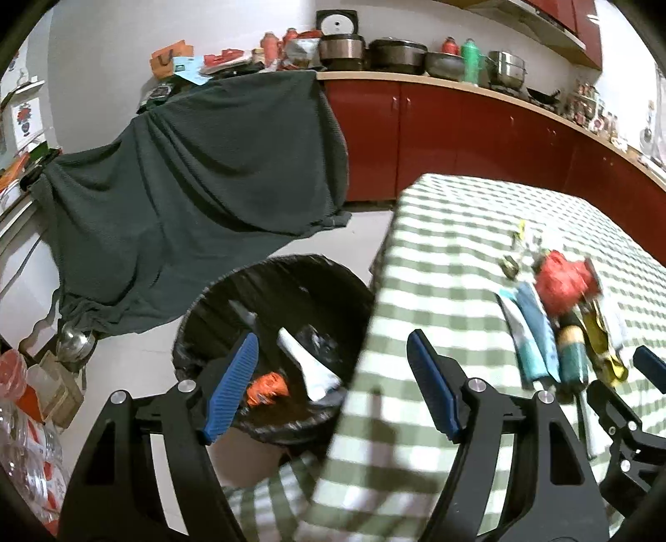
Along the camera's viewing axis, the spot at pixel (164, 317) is 914 mm out.
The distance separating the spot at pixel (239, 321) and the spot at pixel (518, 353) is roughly 319 mm.
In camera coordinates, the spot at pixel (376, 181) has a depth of 1295 mm.
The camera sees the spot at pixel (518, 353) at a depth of 145 mm.
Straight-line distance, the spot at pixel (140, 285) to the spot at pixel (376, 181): 1349 mm.
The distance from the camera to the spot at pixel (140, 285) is 1030 mm.
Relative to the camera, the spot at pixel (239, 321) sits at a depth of 326 mm.
